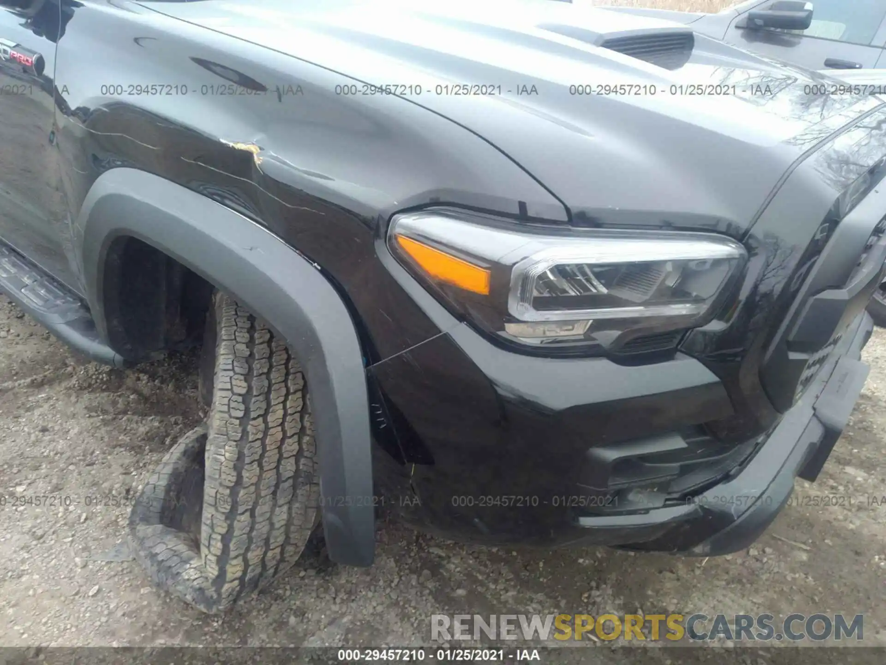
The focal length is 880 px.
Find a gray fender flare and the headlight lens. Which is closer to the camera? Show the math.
Gray fender flare: at (276, 304), depth ≈ 146.5 cm
Headlight lens: at (566, 276), depth ≈ 131.6 cm
Comparison: 131.6 < 146.5
Answer: headlight lens
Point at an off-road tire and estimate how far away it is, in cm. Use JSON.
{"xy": [233, 476], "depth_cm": 170.0}
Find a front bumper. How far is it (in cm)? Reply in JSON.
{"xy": [609, 430], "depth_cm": 136.9}
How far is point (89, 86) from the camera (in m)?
1.75
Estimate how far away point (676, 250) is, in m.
1.32
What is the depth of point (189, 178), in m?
1.57
